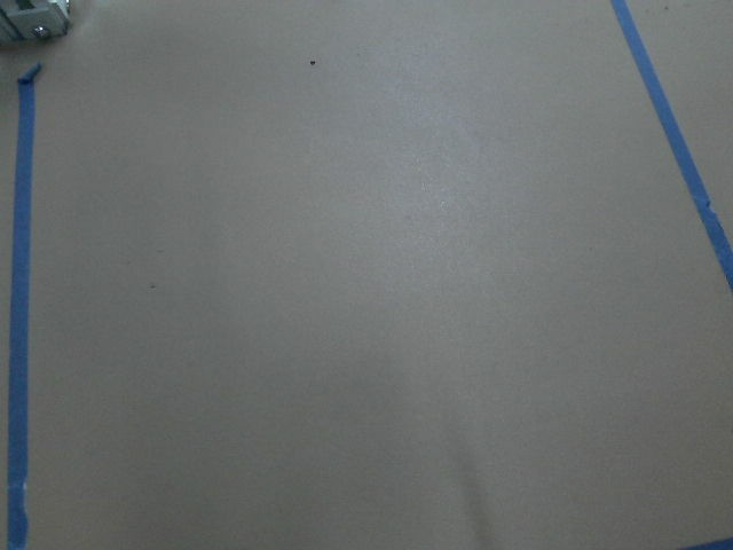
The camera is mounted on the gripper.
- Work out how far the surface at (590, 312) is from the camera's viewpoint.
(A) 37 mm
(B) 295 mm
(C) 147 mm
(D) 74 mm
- B
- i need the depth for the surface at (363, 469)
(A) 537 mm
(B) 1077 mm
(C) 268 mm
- C
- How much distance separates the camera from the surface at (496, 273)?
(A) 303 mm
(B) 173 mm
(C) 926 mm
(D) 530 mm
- A
